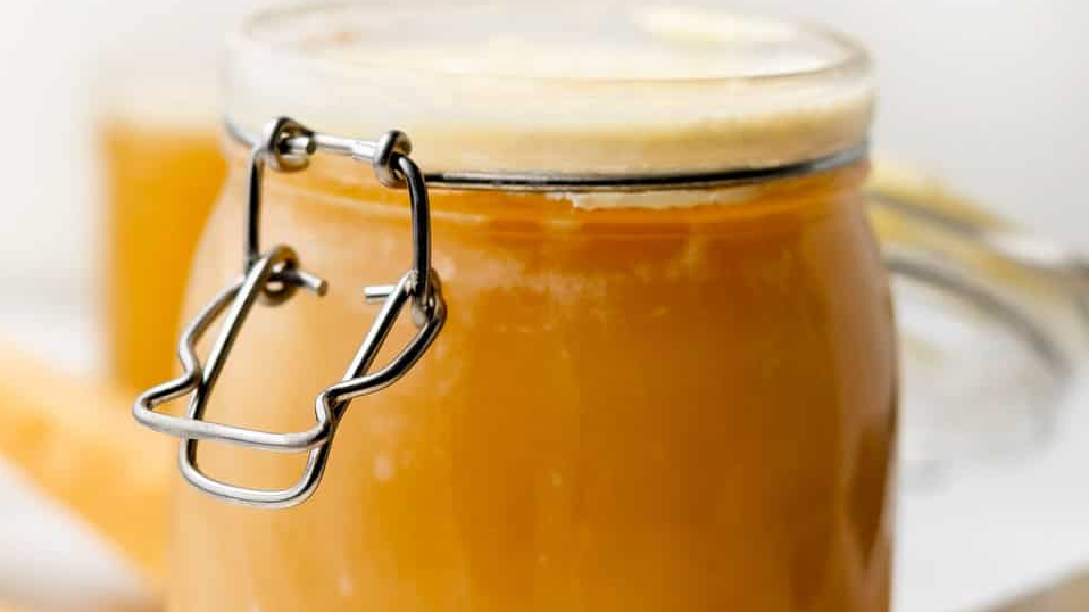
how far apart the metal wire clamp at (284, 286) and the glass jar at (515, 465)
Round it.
approx. 0.04 m
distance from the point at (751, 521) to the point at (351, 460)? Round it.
approx. 0.06 m
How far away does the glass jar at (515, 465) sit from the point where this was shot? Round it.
approx. 0.46 m
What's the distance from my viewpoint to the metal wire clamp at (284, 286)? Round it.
approx. 0.48 m
